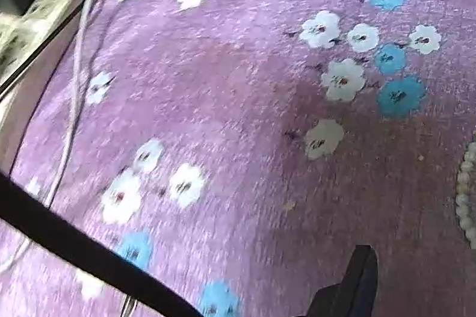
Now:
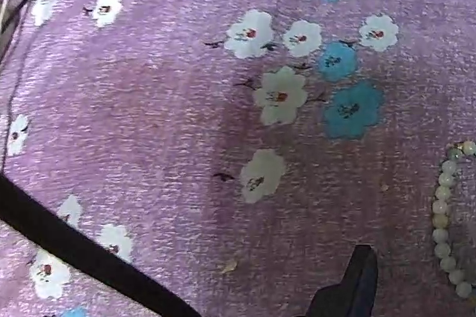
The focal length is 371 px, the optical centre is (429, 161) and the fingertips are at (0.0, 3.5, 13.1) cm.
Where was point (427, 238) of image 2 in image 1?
[451, 200]
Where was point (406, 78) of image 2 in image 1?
[445, 76]
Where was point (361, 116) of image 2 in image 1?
[406, 102]
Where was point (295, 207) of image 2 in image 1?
[348, 165]
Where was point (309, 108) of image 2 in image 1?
[366, 92]
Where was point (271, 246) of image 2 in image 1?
[325, 193]
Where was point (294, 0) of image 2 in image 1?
[357, 6]
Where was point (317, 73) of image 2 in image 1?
[373, 66]
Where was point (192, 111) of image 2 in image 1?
[270, 83]
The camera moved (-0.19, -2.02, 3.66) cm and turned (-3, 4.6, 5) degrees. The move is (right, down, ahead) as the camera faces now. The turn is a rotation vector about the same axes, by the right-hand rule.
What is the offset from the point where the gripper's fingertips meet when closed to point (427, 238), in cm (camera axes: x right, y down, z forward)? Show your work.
Match in image 1: (451, 200)
Lens distortion: small
Corrected for the turn = (451, 200) rotated by (3, -4.6, -5) degrees = (424, 180)
Parallax in y = 180 - 238 = -58 px
Pixels from centre = 180 - 161 = 19 px
Depth = (focal length * move down - pixels from centre * move ahead) / parallax = (371 * (-2.02) - 19 * 3.66) / (-58) = (-749.42 - 69.54) / (-58) = -818.96 / (-58) = 14.1 cm
Right of the camera = (x - centre x) * depth / focal length = (427 - 429) * 14.1 / 371 = -0.1 cm
Down from the camera = (y - centre y) * depth / focal length = (238 - 161) * 14.1 / 371 = 2.9 cm
From the fingertips = (right, down, depth) - fingertips = (-0.1, 2.9, 14.1) - (0.0, 3.5, 13.1) = (-0.1, -0.6, 1.0) cm
Would the fingertips close on that exact spot? maybe
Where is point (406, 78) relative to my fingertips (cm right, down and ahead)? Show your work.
Match in image 1: (445, 76)
Lens distortion: small
Corrected for the turn = (445, 76) rotated by (3, -4.6, -5) degrees = (407, 55)
Parallax in y = 55 - 78 = -23 px
Pixels from centre = 55 - 161 = -106 px
Depth = (focal length * move down - pixels from centre * move ahead) / parallax = (371 * (-2.02) - (-106) * 3.66) / (-23) = (-749.42 - (-387.96)) / (-23) = -361.46 / (-23) = 15.7 cm
Right of the camera = (x - centre x) * depth / focal length = (406 - 429) * 15.7 / 371 = -1.0 cm
Down from the camera = (y - centre y) * depth / focal length = (78 - 161) * 15.7 / 371 = -3.5 cm
From the fingertips = (right, down, depth) - fingertips = (-1.0, -3.5, 15.7) - (0.0, 3.5, 13.1) = (-1.0, -7.0, 2.6) cm
Would the fingertips close on that exact spot? no
